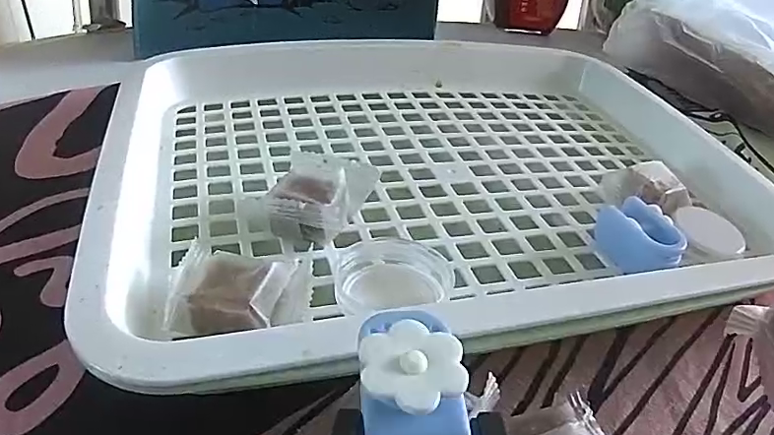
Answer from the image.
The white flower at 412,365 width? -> Around 20 millimetres.
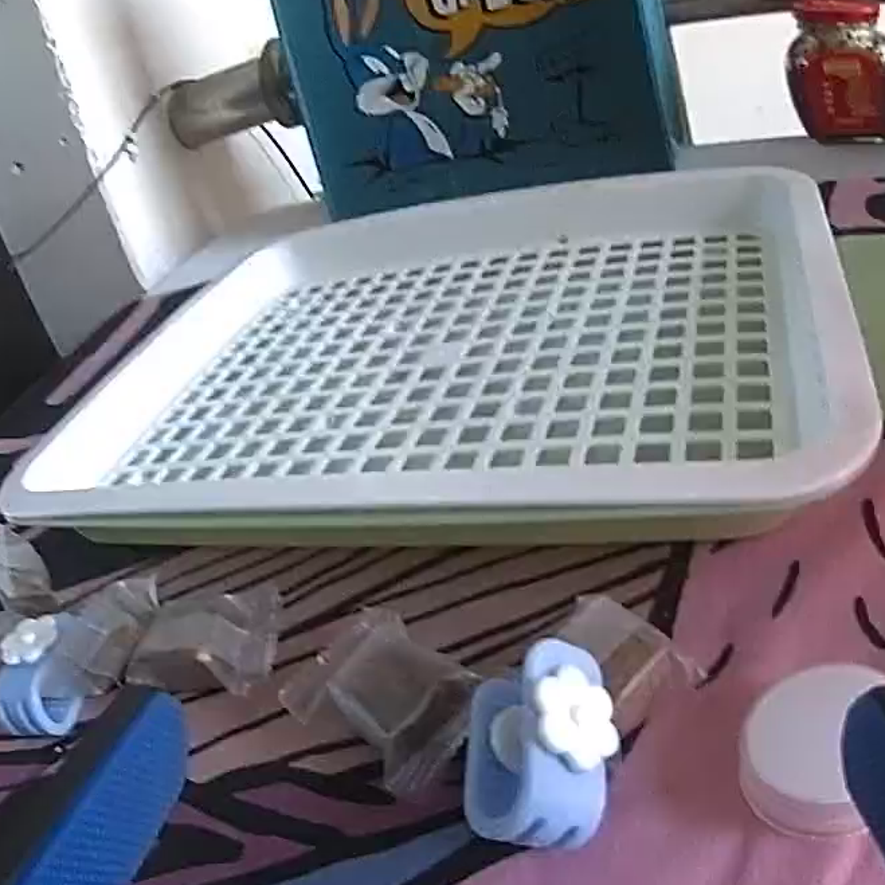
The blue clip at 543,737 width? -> Around 30 millimetres.
